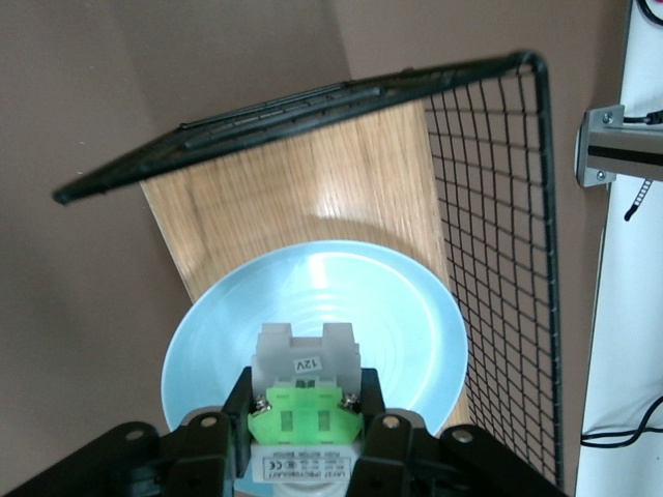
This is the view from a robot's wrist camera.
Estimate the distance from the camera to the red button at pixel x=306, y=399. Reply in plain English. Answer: From the viewpoint of this photo, the red button at pixel x=306, y=399 is 0.134 metres away.
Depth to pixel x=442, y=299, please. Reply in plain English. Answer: Pixel x=442, y=299 appears at a camera distance of 0.244 metres.
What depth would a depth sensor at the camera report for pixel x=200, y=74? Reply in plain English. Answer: In this image, the depth of pixel x=200, y=74 is roughly 0.329 metres.
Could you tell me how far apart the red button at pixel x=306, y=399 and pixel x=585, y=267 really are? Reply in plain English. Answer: From the red button at pixel x=306, y=399 to pixel x=585, y=267 it is 0.471 metres.
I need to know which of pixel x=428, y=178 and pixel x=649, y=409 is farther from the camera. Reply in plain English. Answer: From the camera's viewpoint, the farther of pixel x=428, y=178 and pixel x=649, y=409 is pixel x=649, y=409.
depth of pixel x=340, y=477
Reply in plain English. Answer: Relative to the camera, pixel x=340, y=477 sits at a depth of 0.134 metres.
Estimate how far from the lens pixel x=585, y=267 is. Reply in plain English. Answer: Looking through the camera, pixel x=585, y=267 is about 0.484 metres away.
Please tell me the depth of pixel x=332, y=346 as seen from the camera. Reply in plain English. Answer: The photo places pixel x=332, y=346 at a depth of 0.141 metres.
